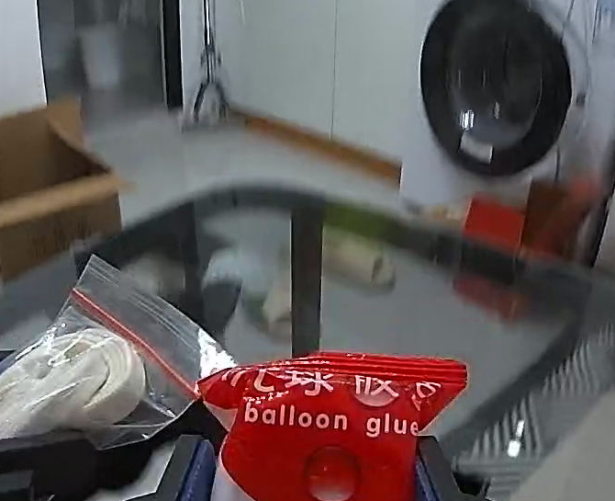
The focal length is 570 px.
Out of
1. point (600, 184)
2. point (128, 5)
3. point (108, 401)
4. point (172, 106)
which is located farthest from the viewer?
point (172, 106)

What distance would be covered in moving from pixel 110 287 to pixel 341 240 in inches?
15.63

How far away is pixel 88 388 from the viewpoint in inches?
5.35

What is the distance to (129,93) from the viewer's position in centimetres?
228.4

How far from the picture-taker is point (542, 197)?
1.219m

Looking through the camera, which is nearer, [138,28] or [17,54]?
[17,54]

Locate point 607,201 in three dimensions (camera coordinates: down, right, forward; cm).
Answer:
(-12.6, 68.1, 115.8)

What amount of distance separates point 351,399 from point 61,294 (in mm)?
395

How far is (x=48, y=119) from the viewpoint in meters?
1.335

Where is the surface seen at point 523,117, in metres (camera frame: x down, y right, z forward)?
(-0.323, 0.506, 1.242)

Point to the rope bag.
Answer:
[80, 381]

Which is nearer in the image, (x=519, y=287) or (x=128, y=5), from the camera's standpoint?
(x=519, y=287)

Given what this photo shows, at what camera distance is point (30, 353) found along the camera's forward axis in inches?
5.91

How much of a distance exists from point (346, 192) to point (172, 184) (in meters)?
0.555

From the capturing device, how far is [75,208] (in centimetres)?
119.4

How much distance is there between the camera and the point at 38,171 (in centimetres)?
135.7

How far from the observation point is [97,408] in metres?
0.134

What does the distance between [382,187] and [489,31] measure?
65.0 centimetres
